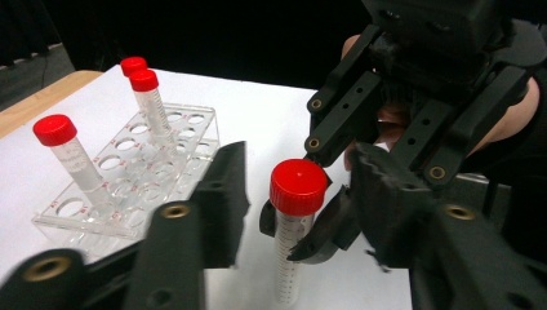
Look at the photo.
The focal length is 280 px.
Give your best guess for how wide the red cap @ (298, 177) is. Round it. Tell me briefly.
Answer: That'd be about 2 cm.
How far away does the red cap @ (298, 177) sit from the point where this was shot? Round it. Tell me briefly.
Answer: About 10 cm from the camera.
